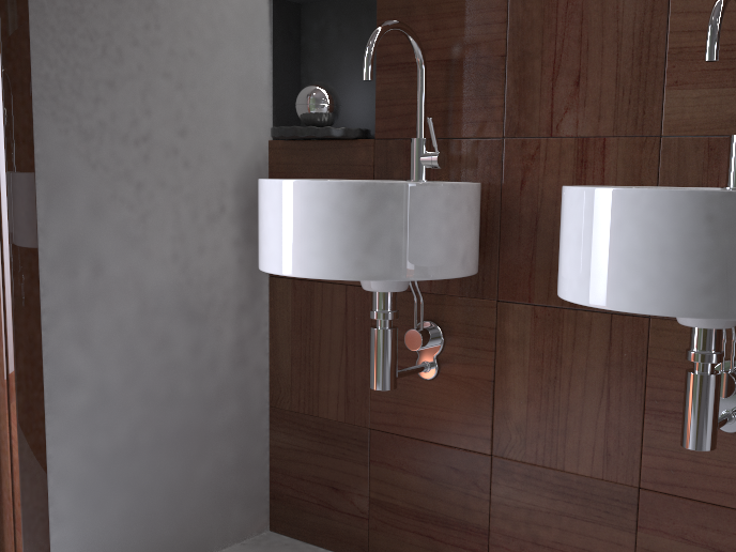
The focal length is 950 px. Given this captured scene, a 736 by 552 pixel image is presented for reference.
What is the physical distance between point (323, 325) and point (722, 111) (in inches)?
38.9

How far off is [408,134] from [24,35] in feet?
2.46

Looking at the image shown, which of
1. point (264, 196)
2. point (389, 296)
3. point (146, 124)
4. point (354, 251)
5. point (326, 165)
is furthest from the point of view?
point (326, 165)

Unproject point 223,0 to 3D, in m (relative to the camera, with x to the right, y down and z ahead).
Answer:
(-0.31, -0.59, 2.09)

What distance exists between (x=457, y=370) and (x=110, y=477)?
746 mm

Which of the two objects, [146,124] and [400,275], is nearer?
[400,275]

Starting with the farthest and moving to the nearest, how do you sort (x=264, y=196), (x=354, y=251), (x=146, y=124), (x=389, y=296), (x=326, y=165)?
1. (x=326, y=165)
2. (x=146, y=124)
3. (x=389, y=296)
4. (x=264, y=196)
5. (x=354, y=251)

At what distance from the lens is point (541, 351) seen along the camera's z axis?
1820mm

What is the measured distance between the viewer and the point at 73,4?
5.93 feet

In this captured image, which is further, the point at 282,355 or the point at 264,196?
the point at 282,355

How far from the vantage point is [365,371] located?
2.10 metres

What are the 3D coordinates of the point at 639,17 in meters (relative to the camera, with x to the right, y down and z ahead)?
(0.47, -0.45, 1.66)

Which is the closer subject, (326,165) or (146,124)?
(146,124)

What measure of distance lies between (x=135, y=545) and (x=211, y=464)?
0.25 metres

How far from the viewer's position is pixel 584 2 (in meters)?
1.72

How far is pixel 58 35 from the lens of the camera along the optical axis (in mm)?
1789

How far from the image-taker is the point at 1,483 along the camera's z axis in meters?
1.82

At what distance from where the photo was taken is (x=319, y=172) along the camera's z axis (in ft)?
7.02

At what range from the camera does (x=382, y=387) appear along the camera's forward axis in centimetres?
184

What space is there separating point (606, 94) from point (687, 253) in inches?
22.3

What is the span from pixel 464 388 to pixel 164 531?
2.42ft

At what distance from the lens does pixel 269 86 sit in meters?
2.22

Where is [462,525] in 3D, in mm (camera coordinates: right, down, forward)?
(199, 525, 1966)
